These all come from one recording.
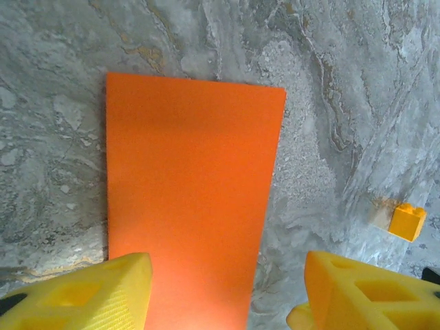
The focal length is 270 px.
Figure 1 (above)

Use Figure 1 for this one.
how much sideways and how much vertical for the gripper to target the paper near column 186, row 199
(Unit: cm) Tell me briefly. The offset is 2 centimetres to the left and 0 centimetres up.
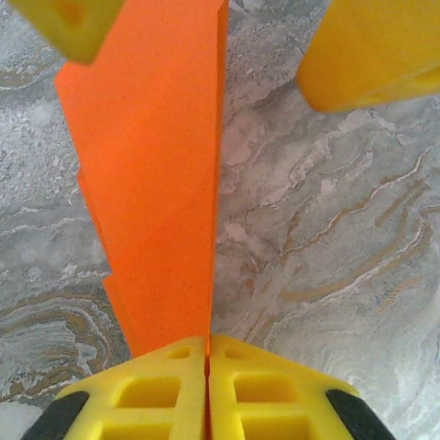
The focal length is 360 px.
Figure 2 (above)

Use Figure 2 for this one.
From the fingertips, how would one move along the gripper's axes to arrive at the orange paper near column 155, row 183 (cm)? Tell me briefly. It's 2 centimetres to the left, 3 centimetres up and 6 centimetres forward.
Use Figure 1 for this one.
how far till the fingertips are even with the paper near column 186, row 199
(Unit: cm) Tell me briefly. It's 3 centimetres.
